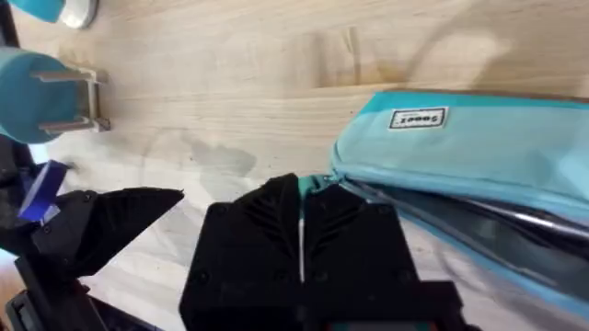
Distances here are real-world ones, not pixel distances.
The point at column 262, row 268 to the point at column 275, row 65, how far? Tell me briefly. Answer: Roughly 23.7cm in a straight line.
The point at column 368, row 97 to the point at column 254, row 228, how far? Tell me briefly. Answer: Roughly 18.0cm in a straight line.
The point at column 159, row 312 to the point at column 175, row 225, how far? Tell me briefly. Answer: Roughly 17.2cm in a straight line.
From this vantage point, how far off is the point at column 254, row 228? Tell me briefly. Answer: Around 13.2cm.
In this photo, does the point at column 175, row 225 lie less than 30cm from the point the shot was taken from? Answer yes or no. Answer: no
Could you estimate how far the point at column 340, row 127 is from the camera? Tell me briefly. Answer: Close to 29.4cm.
